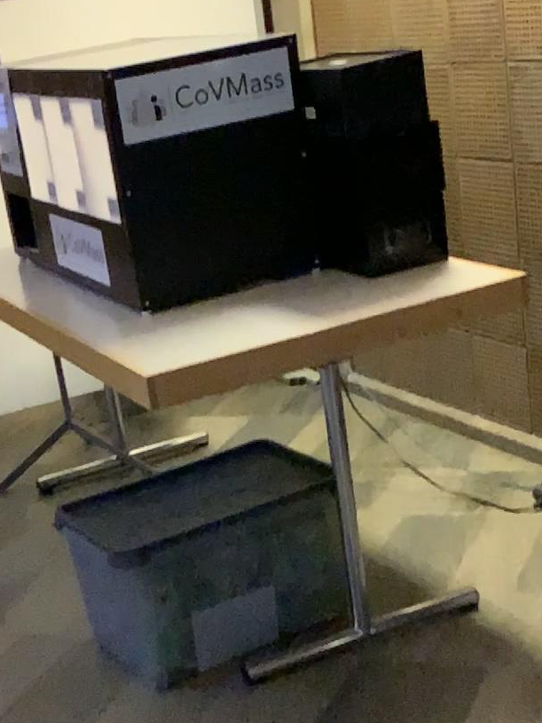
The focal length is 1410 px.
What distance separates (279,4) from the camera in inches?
180

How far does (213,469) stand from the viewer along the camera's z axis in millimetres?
3242

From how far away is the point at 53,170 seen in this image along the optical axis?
3432mm

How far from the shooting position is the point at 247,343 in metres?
2.72

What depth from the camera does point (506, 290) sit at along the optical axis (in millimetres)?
2969

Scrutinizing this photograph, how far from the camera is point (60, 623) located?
131 inches

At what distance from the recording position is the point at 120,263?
3.07 meters

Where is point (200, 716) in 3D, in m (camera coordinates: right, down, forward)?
(-0.14, 0.72, 2.81)

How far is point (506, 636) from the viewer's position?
299 cm

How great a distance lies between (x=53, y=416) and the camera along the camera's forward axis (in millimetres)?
4553
